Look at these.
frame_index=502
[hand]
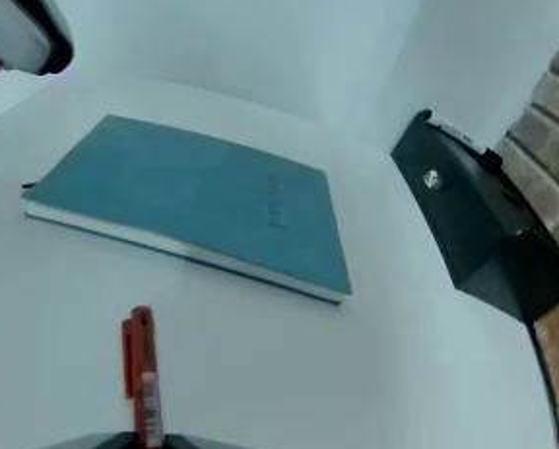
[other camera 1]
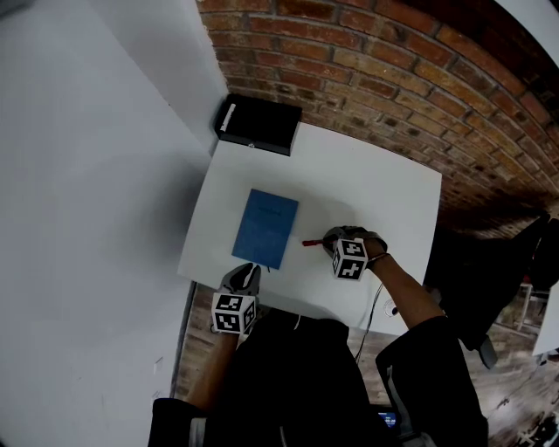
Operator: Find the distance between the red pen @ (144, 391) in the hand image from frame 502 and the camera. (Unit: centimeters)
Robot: 10.3
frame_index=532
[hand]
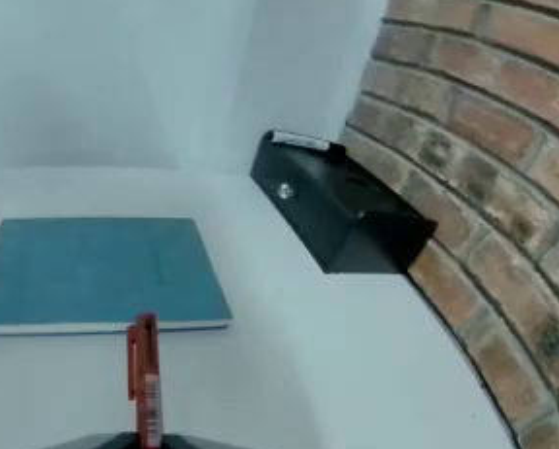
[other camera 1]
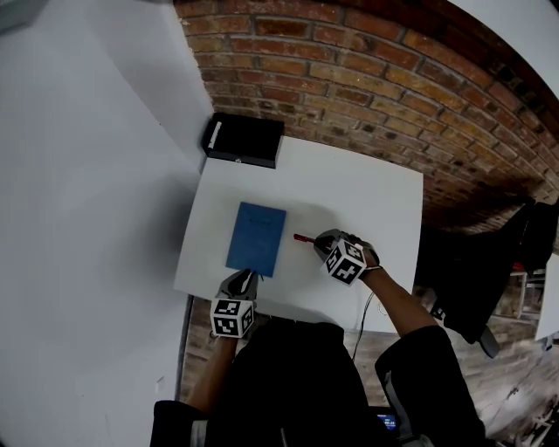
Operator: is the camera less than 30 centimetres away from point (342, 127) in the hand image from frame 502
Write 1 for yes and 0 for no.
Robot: 0
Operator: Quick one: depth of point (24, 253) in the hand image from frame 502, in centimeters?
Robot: 12.6
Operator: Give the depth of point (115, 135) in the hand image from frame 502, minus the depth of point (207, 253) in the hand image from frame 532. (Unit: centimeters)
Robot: -5.2
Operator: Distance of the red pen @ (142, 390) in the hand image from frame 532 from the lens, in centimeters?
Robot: 10.4
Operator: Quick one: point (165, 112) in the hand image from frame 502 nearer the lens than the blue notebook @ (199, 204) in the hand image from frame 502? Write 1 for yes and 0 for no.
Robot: 0
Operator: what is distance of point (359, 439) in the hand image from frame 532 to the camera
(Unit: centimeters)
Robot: 18.7
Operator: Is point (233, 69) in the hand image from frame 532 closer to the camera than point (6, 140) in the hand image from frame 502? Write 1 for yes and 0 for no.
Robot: 0
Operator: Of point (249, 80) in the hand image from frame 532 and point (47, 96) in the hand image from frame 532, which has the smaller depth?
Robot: point (47, 96) in the hand image from frame 532
